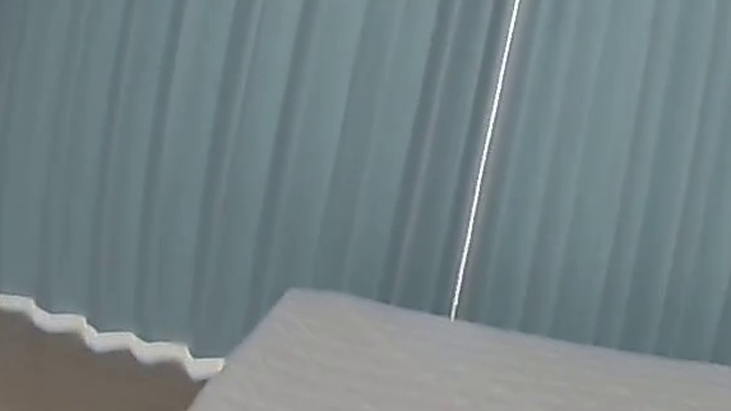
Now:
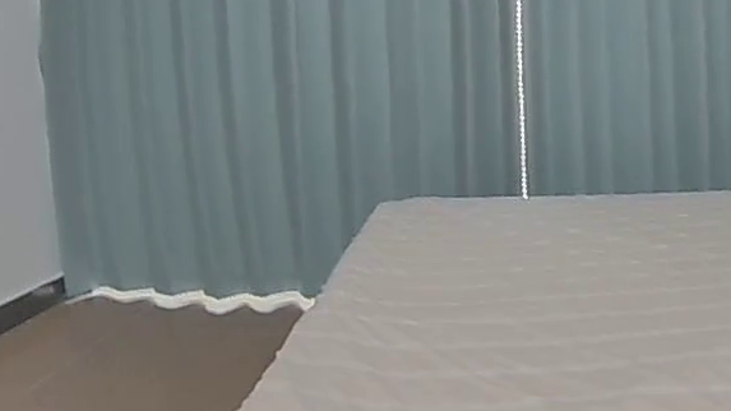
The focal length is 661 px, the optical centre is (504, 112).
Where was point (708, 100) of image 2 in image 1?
[676, 247]
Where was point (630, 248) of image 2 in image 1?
out of view
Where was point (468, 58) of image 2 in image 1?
[429, 143]
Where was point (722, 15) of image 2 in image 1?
[711, 160]
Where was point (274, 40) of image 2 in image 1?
[225, 71]
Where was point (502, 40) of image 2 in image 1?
[469, 133]
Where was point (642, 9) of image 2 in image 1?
[628, 135]
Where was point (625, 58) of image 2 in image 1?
[598, 183]
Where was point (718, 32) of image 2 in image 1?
[703, 177]
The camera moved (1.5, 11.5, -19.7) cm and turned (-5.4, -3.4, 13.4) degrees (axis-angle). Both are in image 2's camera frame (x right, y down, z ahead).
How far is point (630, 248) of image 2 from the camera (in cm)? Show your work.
Same point in image 1: out of view, so can't triangulate
Estimated depth ≈ 119.2 cm
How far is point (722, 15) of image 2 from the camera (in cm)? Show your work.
Same point in image 1: (711, 160)
Lens distortion: too large to triangulate
Estimated depth ≈ 200.8 cm
